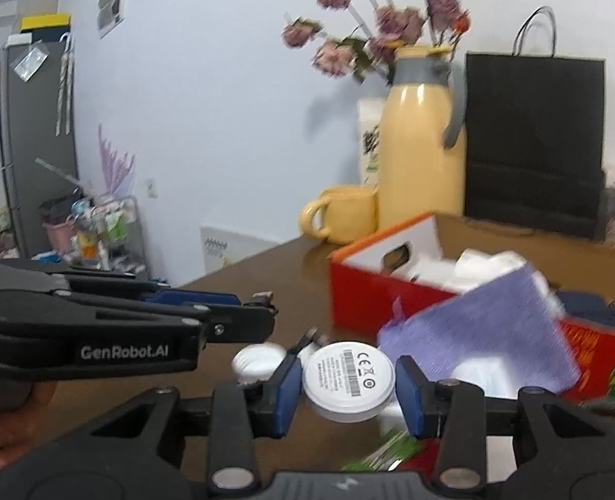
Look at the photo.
Can you estimate how far the white disc located at x=349, y=379 is from the surface at x=252, y=242? Use a full sentence.
A string stretched from the surface at x=252, y=242 to the white disc located at x=349, y=379 would measure 113.2 cm.
how far behind the surface at x=119, y=344, depth-wise, is the surface at x=132, y=186? Use a full sentence.
The range offset of the surface at x=132, y=186 beyond the surface at x=119, y=344 is 162.3 cm.
What's the depth to the white disc located at x=349, y=379? Use a full sentence.
The camera sees the white disc located at x=349, y=379 at a depth of 11.9 cm.
